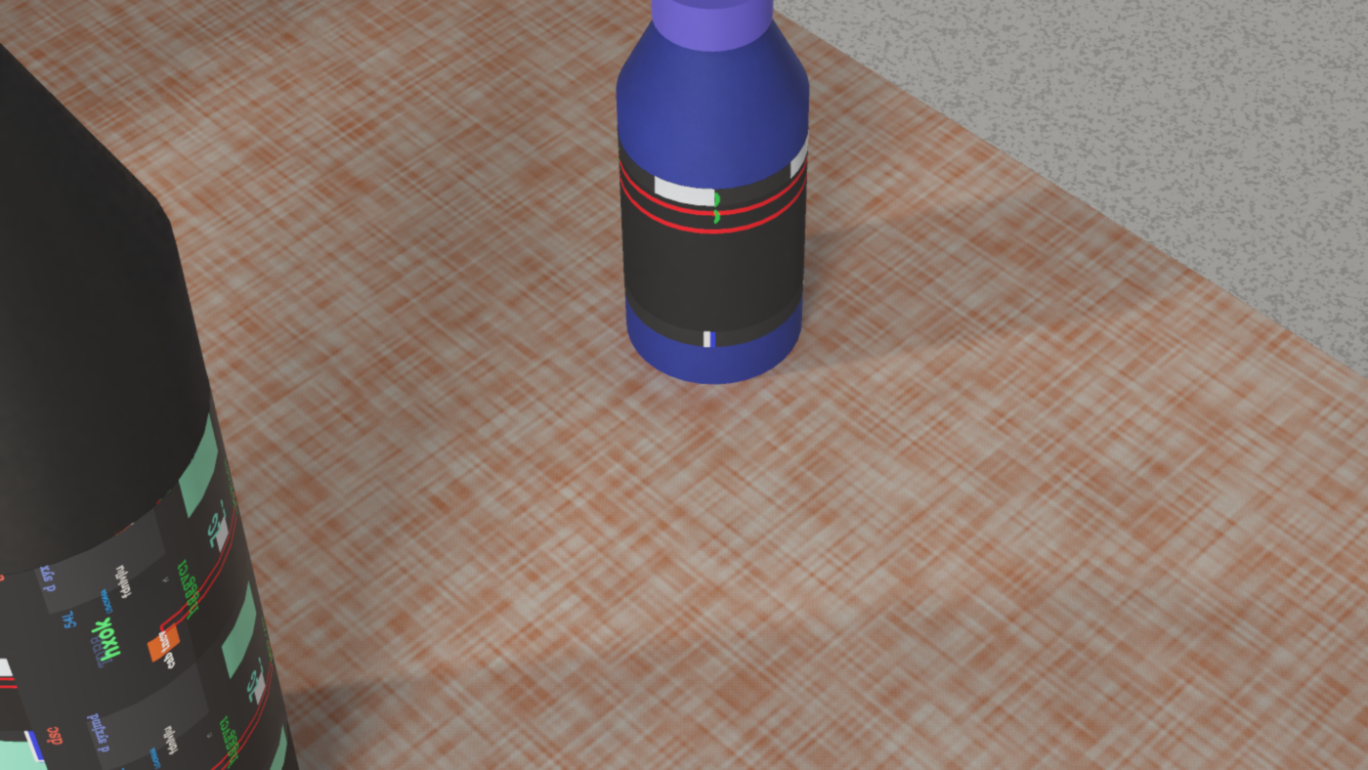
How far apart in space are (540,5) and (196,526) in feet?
1.154

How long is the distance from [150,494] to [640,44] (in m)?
0.216

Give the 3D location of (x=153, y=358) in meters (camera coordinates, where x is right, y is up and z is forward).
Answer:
(-0.093, 0.005, 0.425)

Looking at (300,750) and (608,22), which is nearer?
(300,750)

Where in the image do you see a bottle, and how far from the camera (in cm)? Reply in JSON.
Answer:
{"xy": [713, 190], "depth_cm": 61.0}

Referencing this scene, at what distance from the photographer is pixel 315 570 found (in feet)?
2.041

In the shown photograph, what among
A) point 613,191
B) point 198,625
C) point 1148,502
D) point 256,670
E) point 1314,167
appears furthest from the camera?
point 1314,167

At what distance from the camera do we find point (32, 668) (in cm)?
45.3

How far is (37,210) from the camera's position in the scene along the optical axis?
40.0 cm

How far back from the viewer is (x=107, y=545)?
43.8 centimetres

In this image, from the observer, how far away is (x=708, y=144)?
0.600 m

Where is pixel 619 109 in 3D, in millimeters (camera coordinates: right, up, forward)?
(-16, 70, 615)

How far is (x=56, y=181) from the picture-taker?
0.404 metres

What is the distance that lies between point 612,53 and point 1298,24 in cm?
150.3

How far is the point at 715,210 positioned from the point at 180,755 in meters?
0.204

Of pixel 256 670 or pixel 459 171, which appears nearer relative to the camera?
pixel 256 670

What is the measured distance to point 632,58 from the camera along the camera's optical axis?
611mm

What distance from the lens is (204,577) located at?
46.8 centimetres
